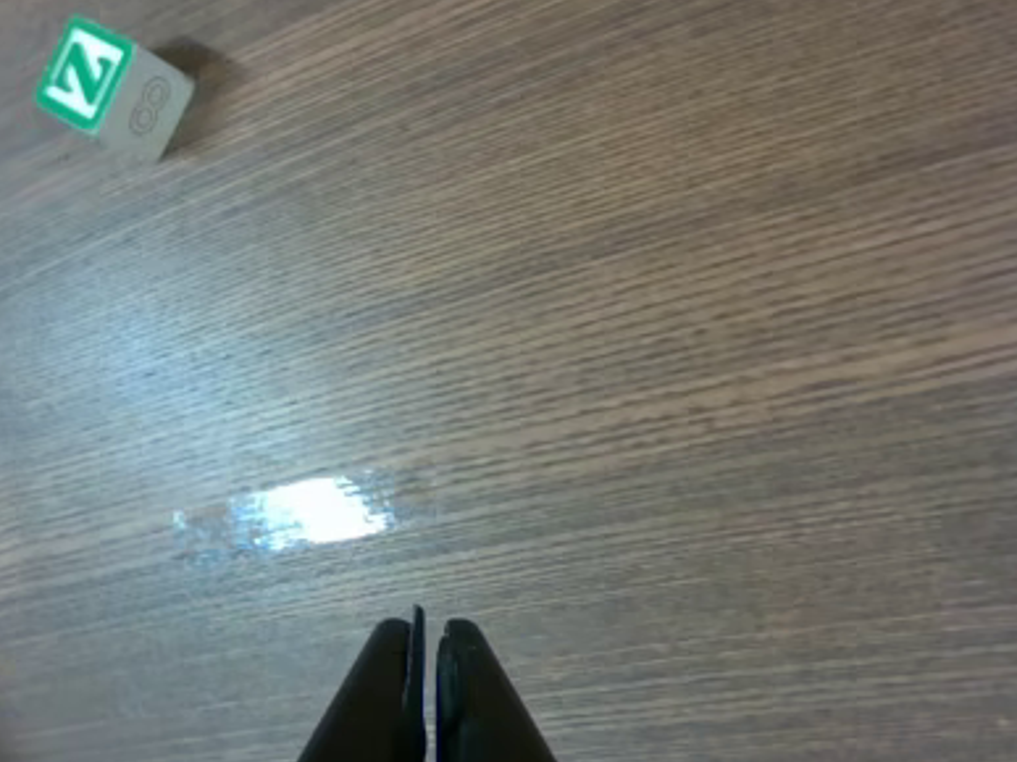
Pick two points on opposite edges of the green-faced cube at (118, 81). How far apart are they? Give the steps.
True span ~ 3.0 cm
Edges: (92, 135), (137, 46)
Span in pixels = sqrt((137 - 92)**2 + (135 - 46)**2) = 100 px
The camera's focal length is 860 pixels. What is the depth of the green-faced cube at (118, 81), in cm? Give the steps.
Distance = focal length * true span / span in pixels = 860 * 3.0 / 100 = 25.8 cm
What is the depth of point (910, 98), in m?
0.21
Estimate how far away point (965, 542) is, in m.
0.19
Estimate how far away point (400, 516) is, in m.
0.24
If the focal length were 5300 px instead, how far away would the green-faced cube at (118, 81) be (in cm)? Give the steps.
Distance = focal length * true span / span in pixels = 5300 * 3.0 / 100 = 159.0 cm
